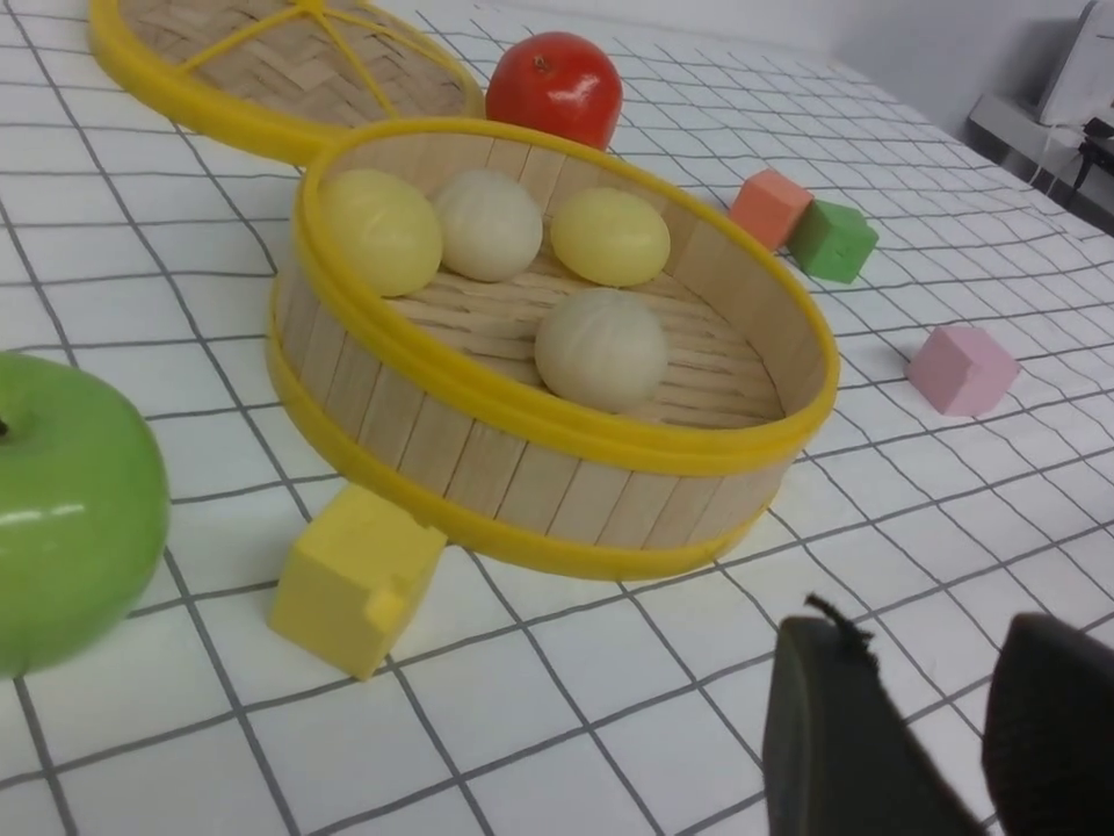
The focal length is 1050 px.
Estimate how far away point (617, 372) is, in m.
0.383
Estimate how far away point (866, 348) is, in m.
0.574
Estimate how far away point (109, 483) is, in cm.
24.2
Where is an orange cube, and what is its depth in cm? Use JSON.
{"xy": [771, 204], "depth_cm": 61.9}
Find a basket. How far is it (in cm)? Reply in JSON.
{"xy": [580, 491], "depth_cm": 33.3}
